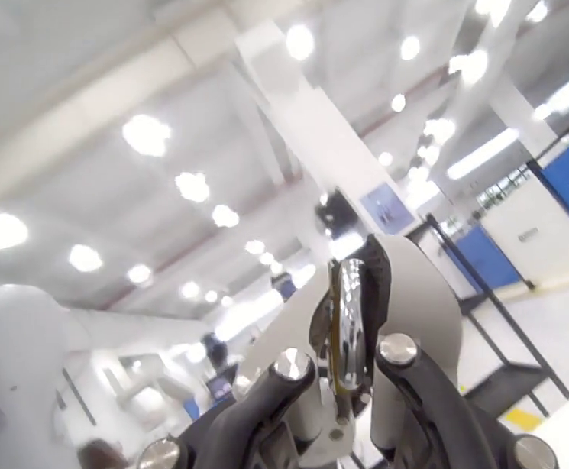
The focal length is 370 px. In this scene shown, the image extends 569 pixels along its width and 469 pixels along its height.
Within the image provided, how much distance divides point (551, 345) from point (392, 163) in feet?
17.041

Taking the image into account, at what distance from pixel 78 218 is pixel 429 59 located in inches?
230.10

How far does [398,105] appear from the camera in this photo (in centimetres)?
660.3

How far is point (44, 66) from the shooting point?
4.088 metres

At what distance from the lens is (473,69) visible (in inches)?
238.17

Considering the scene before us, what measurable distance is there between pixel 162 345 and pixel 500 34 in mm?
8316

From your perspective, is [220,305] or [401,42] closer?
[401,42]

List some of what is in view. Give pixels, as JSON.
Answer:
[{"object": "lock", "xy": [350, 326]}]

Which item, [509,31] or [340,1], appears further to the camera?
[509,31]

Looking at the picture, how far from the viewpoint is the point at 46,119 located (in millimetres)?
4339

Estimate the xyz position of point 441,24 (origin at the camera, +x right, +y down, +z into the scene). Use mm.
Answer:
(2392, -3284, 5467)

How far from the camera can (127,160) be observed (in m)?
5.123

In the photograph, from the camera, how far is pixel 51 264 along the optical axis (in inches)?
230.69

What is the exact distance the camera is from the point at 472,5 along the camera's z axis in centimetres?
549.7

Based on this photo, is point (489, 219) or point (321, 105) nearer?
point (489, 219)

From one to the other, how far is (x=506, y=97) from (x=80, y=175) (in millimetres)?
6933

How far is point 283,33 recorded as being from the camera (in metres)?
4.524

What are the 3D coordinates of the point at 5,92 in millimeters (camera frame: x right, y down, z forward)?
(-2678, -1377, 4067)
